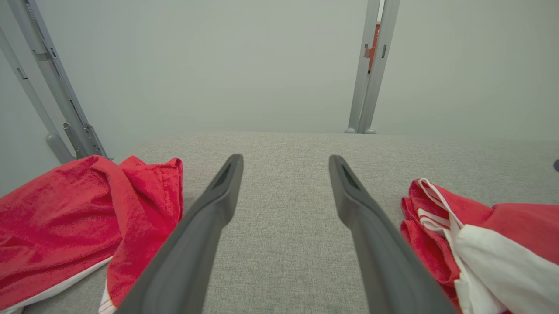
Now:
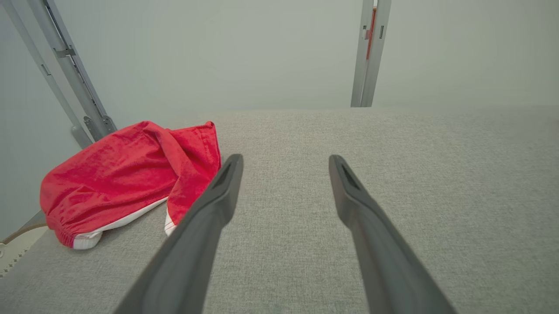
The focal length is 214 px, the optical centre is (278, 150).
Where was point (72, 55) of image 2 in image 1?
[53, 58]
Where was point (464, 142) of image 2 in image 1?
[479, 191]
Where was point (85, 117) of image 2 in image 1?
[65, 125]
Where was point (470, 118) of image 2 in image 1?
[482, 156]
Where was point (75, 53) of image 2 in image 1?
[56, 57]
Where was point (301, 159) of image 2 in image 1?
[286, 207]
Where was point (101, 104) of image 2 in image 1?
[82, 110]
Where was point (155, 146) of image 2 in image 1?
[105, 188]
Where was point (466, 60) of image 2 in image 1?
[471, 85]
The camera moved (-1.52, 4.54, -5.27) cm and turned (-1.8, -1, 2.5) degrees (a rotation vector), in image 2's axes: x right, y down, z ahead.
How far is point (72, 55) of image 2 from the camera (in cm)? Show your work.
Same point in image 1: (53, 58)
Lens distortion: too large to triangulate
Estimated depth ≈ 71.0 cm
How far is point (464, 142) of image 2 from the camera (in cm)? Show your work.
Same point in image 1: (479, 191)
Lens distortion: too large to triangulate
Estimated depth ≈ 31.3 cm
